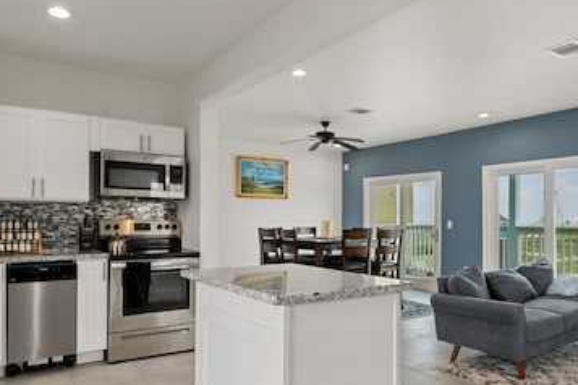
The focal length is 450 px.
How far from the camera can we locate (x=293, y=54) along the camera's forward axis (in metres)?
3.16

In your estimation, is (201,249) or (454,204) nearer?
(201,249)

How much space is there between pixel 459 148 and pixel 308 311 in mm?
5676

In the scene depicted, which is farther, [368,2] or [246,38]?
[246,38]

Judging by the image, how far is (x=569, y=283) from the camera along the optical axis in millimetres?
4048

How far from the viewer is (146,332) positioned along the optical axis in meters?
3.87

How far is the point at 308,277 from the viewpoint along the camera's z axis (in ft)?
7.23

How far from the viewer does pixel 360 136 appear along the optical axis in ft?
24.3

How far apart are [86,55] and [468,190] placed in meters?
5.12

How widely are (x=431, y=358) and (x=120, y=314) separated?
2.62 m

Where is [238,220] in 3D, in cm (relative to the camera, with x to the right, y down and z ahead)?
(-82, 50, 774)

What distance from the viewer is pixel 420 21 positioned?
3.19 metres

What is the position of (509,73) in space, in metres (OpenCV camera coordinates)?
(2.06, -1.10, 4.17)

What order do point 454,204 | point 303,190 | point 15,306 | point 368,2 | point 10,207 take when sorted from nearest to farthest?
point 368,2 → point 15,306 → point 10,207 → point 454,204 → point 303,190

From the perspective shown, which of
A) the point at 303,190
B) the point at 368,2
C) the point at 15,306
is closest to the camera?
the point at 368,2

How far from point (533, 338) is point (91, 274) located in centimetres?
344

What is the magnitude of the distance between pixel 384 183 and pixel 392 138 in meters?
0.96

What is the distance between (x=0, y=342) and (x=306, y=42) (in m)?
3.05

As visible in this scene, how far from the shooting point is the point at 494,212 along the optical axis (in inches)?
246

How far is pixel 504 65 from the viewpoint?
156 inches

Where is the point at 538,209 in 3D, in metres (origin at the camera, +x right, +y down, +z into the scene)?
(3.29, 0.23, 5.75)

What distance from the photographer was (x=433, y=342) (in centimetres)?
419
